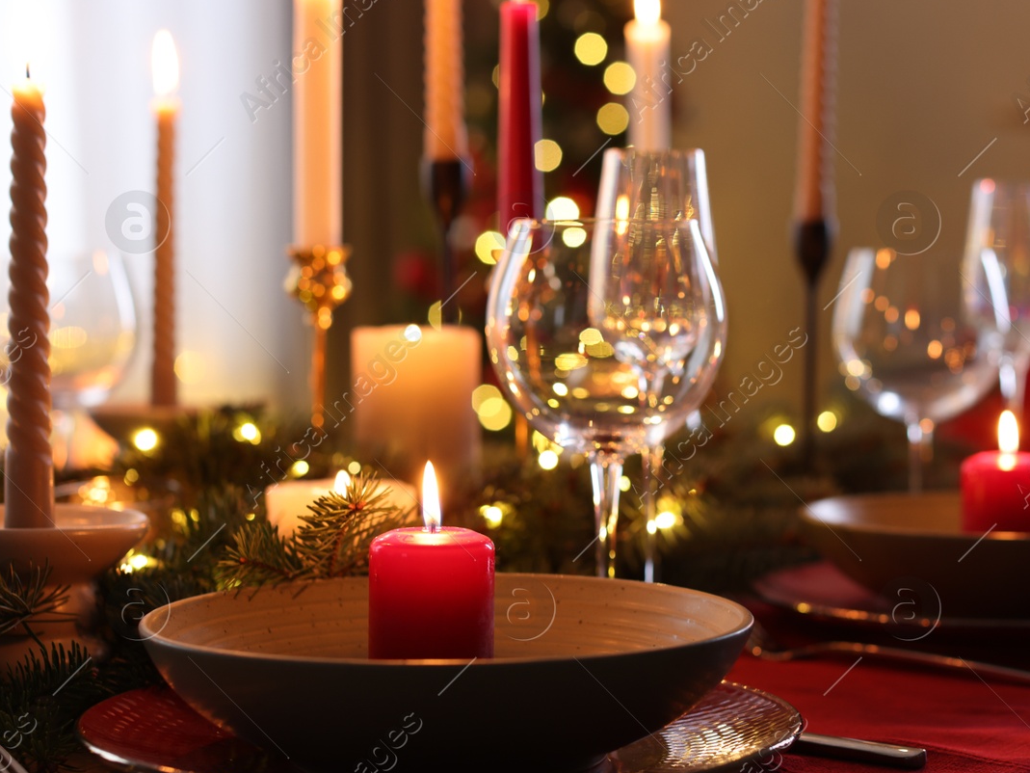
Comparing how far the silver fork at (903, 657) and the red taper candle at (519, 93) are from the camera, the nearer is the silver fork.
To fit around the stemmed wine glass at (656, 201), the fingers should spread 61 mm.
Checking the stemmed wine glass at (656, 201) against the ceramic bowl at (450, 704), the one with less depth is the ceramic bowl.
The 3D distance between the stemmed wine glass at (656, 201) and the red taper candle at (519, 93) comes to 155 mm.
